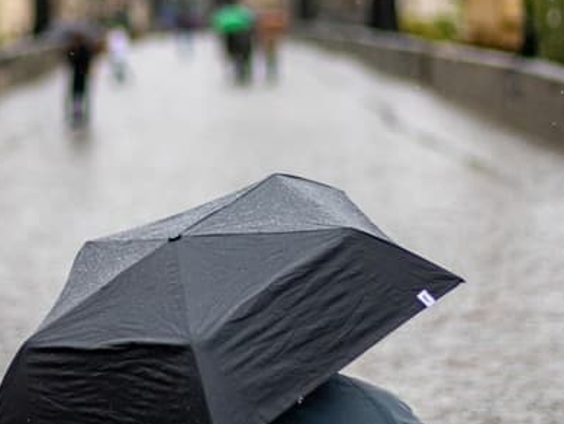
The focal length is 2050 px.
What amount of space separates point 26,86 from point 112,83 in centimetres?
256

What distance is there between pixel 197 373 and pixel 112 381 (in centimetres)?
18

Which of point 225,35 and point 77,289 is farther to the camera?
point 225,35

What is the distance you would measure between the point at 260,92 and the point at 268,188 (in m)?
34.2

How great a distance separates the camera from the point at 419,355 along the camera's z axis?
10035 millimetres

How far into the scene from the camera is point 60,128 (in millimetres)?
27885

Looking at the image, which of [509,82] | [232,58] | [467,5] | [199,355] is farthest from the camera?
[232,58]

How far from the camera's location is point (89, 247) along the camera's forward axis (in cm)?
374

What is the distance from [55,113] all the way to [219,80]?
12940 mm

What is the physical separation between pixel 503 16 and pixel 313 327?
108ft

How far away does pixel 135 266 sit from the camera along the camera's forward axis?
3.45 metres

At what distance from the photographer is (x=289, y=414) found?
3.36 metres

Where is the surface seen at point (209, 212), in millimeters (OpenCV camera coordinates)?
(-128, 1, 3631)

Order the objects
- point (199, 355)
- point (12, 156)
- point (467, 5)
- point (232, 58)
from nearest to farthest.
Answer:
point (199, 355)
point (12, 156)
point (467, 5)
point (232, 58)

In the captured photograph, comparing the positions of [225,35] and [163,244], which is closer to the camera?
[163,244]

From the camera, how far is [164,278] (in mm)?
3399

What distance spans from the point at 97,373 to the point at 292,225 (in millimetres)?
426

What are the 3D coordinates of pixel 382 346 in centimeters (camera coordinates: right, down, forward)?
(49, 66, 1011)

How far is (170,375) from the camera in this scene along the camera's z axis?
3268 mm

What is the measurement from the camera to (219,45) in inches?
2944

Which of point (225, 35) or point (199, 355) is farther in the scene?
point (225, 35)

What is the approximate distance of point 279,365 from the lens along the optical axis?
3.27 metres

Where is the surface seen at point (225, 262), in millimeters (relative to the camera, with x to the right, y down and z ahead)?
(-94, 83, 3430)
